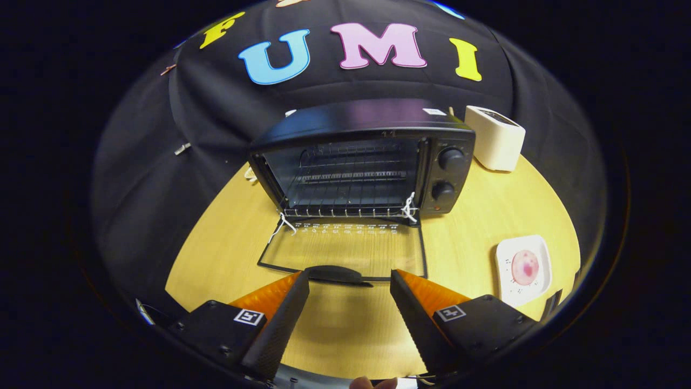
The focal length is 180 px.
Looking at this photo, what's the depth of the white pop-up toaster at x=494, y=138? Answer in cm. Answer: Roughly 30.3 centimetres from the viewpoint.
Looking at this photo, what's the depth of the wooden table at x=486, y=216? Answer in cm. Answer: Roughly 28.7 centimetres from the viewpoint.
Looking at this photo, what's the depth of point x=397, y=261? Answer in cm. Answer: Roughly 26.2 centimetres from the viewpoint.
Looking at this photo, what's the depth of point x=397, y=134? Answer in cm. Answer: Roughly 18.9 centimetres from the viewpoint.
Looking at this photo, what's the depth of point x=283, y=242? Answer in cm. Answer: Roughly 32.6 centimetres from the viewpoint.
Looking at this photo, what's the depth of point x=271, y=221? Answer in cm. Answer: Roughly 38.7 centimetres from the viewpoint.
